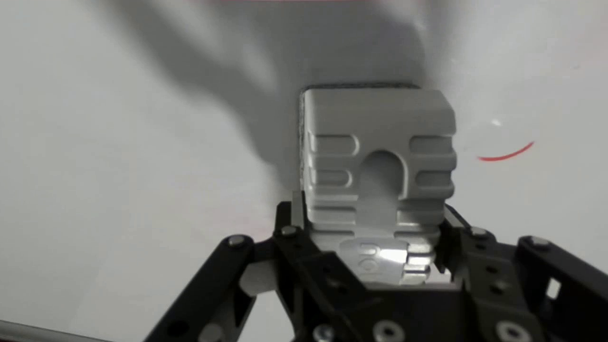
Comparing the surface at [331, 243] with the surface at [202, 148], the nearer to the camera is the surface at [331, 243].
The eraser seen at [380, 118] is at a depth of 13.0 cm.
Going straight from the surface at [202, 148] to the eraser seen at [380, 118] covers 9.7 cm.
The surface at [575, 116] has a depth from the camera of 16.5 cm.
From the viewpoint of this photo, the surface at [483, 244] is 12.0 cm away.
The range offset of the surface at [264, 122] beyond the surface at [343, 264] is 7.2 cm.
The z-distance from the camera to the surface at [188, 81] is 15.9 cm.
